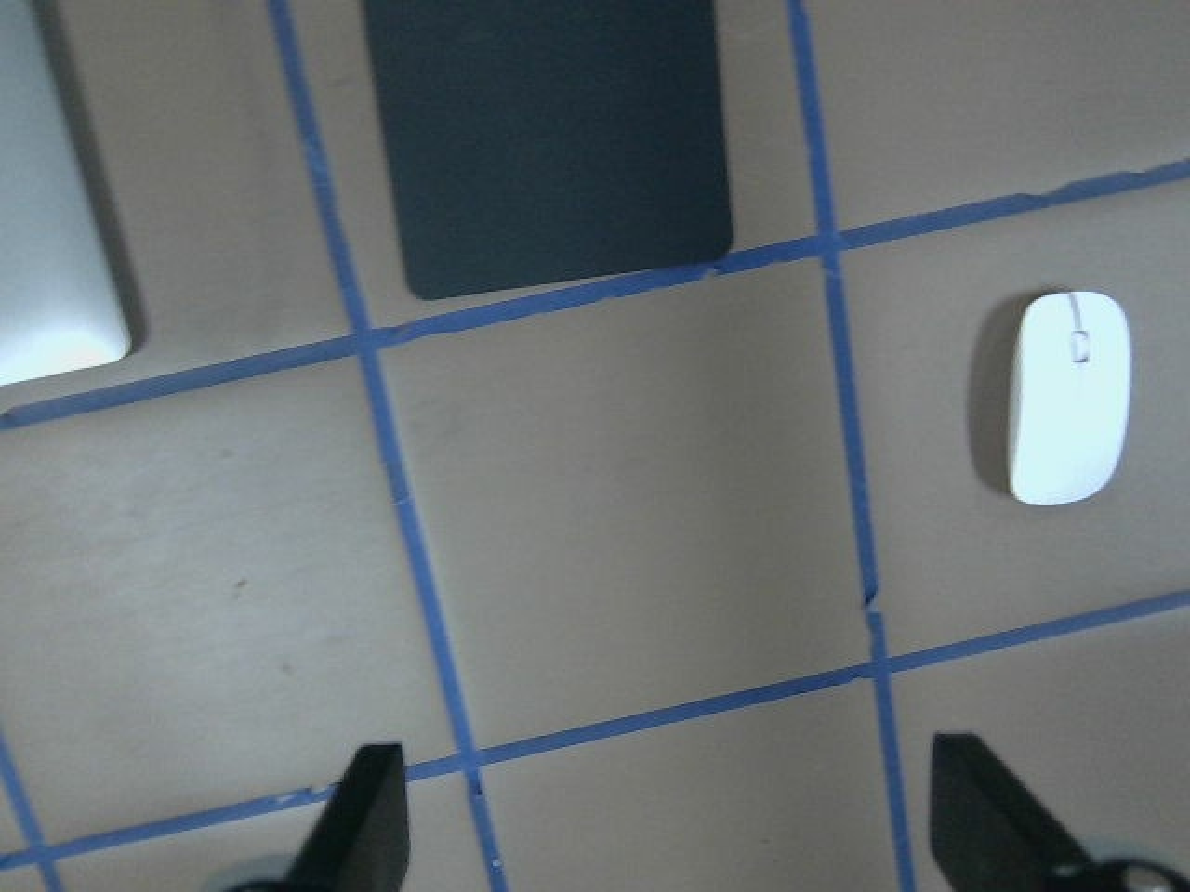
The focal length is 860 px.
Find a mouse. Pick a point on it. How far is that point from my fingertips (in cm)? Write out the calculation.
Where the fingertips would meet: pixel (664, 763), depth ≈ 16.0 cm
Mouse: pixel (1071, 363), depth ≈ 43.7 cm
Ahead = object depth - fingertip depth = 43.7 - 16.0 = 27.7 cm
Right of the fingertips ≈ 22.6 cm
Down from the fingertips ≈ -9.9 cm
Distance = √(ahead² + right² + down²) = √(27.7² + 22.6² + (-9.9)²) = 37.1 cm
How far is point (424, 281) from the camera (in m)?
0.426
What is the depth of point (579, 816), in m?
0.500
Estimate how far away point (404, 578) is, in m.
0.461
